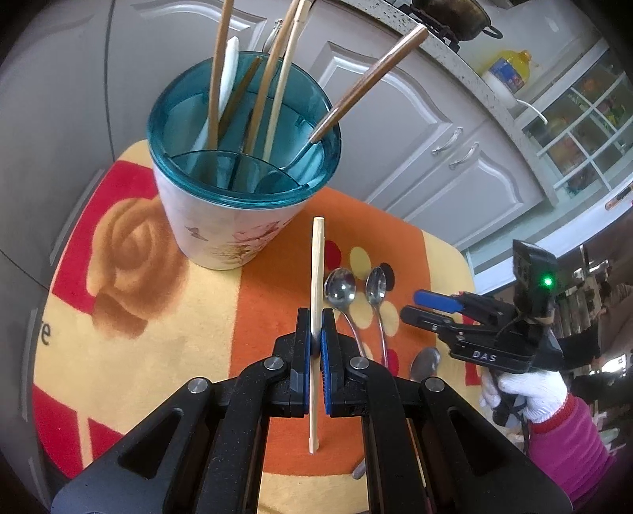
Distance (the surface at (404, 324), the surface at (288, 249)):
0.164m
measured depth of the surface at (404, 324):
0.272m
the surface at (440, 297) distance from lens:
0.246m
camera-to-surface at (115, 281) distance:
0.154m
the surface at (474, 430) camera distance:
0.046m
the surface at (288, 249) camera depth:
0.245m
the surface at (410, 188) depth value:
0.636m
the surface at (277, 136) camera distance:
0.169m
